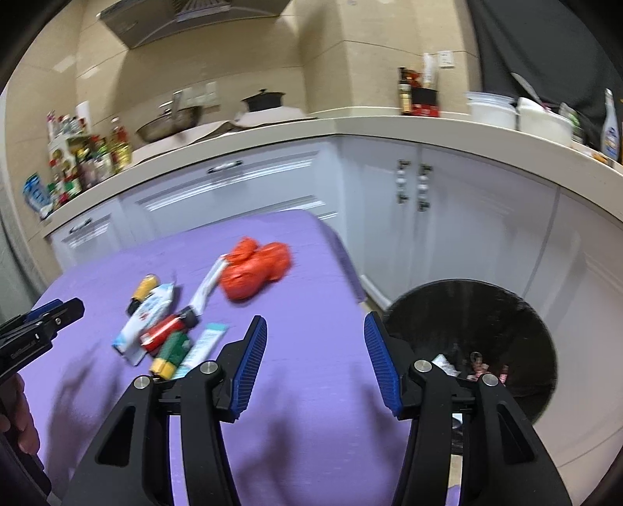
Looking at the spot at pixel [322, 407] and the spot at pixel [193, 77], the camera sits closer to the spot at pixel [322, 407].
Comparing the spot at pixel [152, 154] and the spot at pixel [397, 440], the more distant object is the spot at pixel [152, 154].
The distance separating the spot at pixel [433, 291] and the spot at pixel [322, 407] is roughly 0.275 meters.
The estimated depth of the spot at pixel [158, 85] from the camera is 0.790 meters.
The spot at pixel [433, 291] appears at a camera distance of 0.346 meters.
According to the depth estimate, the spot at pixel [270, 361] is 0.184 meters from the camera.
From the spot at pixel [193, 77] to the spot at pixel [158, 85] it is 0.199 meters.
